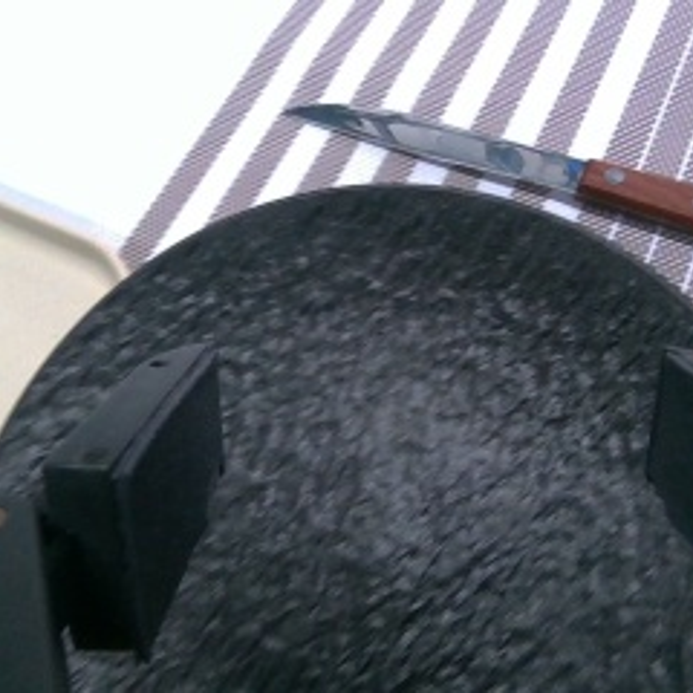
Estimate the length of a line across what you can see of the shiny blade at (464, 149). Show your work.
True span ~ 10.3 cm
Endpoints: (300, 106), (579, 179)
Span in pixels = sqrt((579 - 300)**2 + (179 - 106)**2) = 288 px
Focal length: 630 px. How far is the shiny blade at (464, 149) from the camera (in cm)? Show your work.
Depth = focal length * true span / span in pixels = 630 * 10.3 / 288 = 22.5 cm
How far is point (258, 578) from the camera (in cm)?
15.8
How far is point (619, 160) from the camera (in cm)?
20.7
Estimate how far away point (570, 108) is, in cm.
21.7
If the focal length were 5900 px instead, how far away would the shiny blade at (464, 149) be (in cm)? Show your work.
Depth = focal length * true span / span in pixels = 5900 * 10.3 / 288 = 211.0 cm
